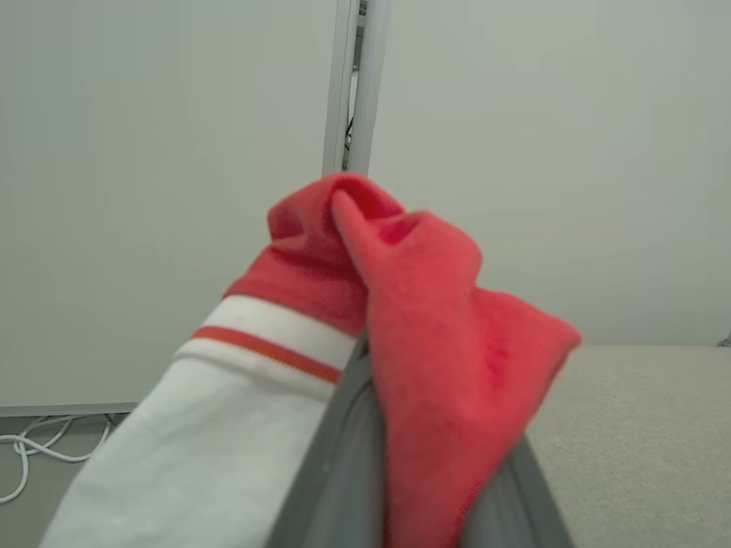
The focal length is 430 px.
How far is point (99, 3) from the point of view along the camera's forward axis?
0.579 meters

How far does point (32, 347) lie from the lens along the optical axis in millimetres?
733

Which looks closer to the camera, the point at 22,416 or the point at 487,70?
the point at 487,70

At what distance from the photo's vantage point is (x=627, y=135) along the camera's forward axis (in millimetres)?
762

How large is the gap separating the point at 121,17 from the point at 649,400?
0.798 metres

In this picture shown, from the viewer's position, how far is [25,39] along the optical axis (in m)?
0.580

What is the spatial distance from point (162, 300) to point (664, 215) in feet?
3.255

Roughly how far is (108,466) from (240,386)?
1.13 inches

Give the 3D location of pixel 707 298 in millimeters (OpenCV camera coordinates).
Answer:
(857, 63, 968)

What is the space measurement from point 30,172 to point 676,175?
3.689 ft

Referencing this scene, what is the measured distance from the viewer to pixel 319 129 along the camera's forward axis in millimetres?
684

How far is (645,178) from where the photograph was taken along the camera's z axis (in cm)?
80.6

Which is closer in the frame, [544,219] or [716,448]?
[716,448]

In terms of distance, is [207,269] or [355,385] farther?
[207,269]

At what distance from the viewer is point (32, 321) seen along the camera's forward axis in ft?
2.357

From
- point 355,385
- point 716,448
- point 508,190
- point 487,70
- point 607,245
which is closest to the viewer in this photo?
point 355,385

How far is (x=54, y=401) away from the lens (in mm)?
775

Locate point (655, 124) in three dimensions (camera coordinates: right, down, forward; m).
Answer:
(0.561, -0.293, 0.763)

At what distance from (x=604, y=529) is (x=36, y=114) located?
31.30 inches

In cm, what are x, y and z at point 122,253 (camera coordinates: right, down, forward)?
(-37.0, -3.1, 70.4)

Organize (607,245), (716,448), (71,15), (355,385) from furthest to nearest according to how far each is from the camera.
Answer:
(607,245) → (71,15) → (716,448) → (355,385)

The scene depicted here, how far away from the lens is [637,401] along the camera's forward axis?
0.417 metres

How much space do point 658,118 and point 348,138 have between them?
0.601m
